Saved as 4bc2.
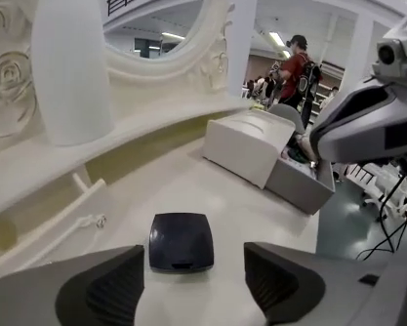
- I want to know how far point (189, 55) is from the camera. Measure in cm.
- 33.6 cm
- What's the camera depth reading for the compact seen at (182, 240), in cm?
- 13.9 cm
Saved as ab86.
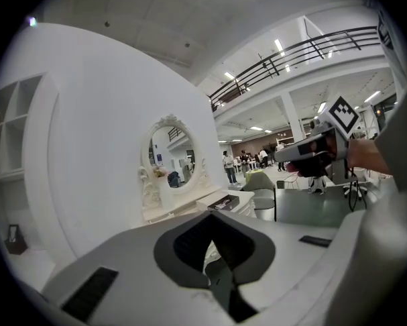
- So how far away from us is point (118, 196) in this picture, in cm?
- 57.5 cm
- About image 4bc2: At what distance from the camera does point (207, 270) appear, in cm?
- 13.0 cm
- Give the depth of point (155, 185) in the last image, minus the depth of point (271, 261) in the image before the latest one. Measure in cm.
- 66.3 cm
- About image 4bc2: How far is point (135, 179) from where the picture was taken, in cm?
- 22.9 cm
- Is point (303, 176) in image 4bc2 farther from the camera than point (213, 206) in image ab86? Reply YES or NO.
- NO
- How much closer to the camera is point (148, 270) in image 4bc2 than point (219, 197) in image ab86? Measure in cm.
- 65.1 cm
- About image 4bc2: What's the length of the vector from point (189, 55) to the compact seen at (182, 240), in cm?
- 40.7 cm
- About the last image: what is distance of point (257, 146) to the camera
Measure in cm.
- 508.1 cm
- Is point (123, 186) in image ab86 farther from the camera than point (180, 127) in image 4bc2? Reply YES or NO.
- YES
